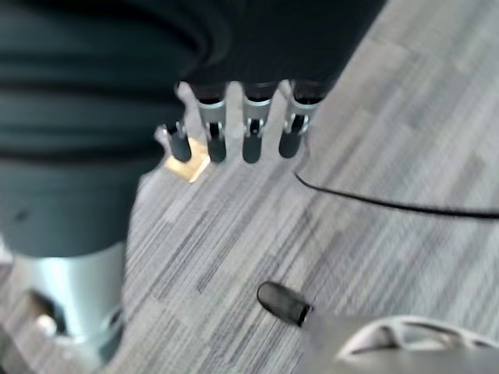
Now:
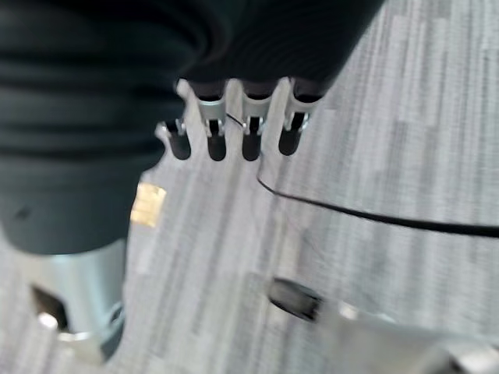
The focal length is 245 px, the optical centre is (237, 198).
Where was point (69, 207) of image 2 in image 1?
on the gripper
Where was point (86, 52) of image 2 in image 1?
on the gripper
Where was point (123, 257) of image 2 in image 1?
on the gripper
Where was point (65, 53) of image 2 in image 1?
on the gripper
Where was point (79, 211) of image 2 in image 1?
on the gripper
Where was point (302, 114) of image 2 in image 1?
on the gripper
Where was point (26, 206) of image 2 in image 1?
on the gripper
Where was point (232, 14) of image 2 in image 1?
on the gripper
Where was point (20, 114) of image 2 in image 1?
on the gripper
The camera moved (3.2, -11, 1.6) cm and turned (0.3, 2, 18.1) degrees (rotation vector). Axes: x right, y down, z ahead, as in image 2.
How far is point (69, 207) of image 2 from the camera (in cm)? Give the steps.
In image 1: it moves with the camera, so can't triangulate
Depth ≈ 5.7 cm
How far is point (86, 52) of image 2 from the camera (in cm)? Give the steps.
In image 1: it moves with the camera, so can't triangulate
Depth ≈ 4.5 cm
